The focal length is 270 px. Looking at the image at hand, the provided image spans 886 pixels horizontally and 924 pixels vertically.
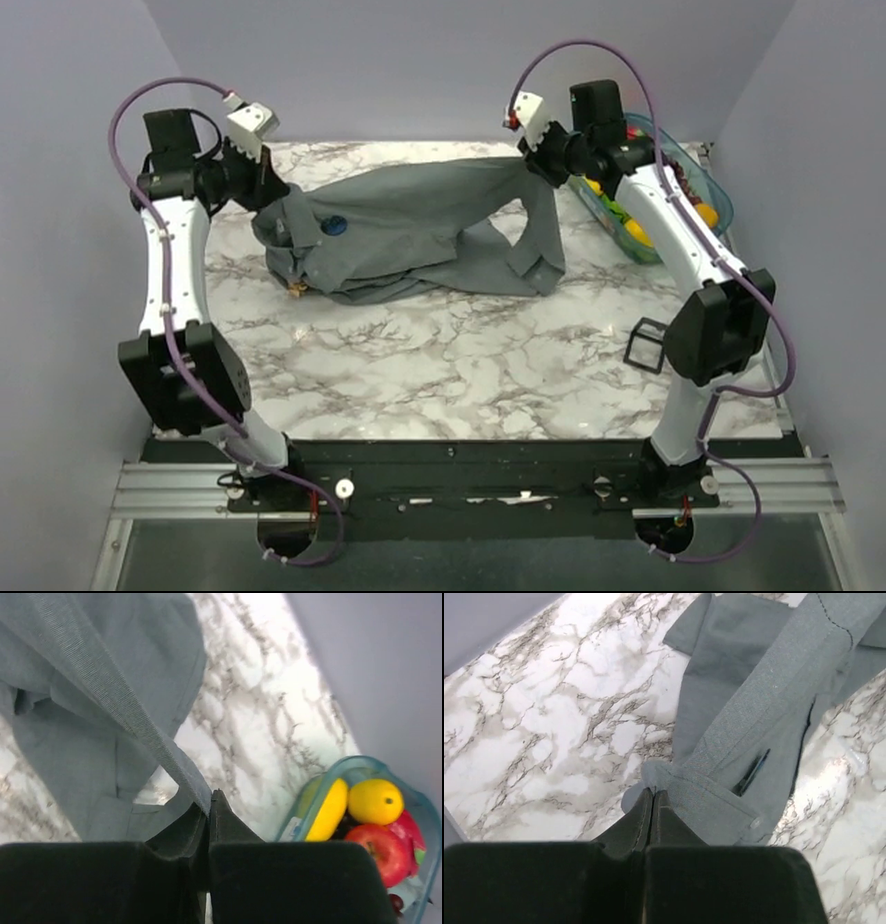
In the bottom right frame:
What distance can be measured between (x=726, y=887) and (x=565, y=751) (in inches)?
15.82

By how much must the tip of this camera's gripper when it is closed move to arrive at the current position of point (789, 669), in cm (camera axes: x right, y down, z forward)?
(9.0, -8.2, 3.5)

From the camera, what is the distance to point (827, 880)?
378mm

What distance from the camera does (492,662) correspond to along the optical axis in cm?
41.9

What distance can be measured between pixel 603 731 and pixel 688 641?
7.68 inches

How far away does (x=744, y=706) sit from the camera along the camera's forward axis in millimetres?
177

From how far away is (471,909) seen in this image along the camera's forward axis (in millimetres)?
30

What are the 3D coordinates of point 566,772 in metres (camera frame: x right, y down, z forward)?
(-0.148, 0.015, 0.395)

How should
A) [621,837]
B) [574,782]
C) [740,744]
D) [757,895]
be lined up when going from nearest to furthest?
[757,895] < [621,837] < [740,744] < [574,782]

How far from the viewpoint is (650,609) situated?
437 millimetres

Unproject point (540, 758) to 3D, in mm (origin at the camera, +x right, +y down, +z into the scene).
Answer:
(-186, -4, 397)

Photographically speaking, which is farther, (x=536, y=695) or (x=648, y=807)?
(x=536, y=695)

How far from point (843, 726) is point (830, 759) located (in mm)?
58

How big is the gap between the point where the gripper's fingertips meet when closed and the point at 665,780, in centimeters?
1.1

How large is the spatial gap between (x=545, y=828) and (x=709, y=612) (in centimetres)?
40.9

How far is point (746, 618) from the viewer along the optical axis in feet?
1.387

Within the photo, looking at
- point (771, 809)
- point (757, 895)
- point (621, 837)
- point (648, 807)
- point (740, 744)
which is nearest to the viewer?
point (757, 895)

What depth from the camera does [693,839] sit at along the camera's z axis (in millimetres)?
82

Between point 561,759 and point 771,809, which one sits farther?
point 561,759

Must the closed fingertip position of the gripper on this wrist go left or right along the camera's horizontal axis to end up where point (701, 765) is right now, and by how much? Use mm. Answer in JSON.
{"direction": "right", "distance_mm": 28}

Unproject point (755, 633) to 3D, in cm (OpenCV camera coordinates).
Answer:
(13.7, -19.9, 41.7)

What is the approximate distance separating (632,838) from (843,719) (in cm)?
44.5

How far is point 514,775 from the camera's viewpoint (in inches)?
15.45

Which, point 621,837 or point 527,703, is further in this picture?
point 527,703

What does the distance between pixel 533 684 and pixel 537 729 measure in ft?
0.241

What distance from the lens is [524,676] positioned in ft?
1.364

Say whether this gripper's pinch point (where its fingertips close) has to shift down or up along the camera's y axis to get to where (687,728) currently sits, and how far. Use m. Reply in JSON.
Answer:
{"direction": "up", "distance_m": 0.068}
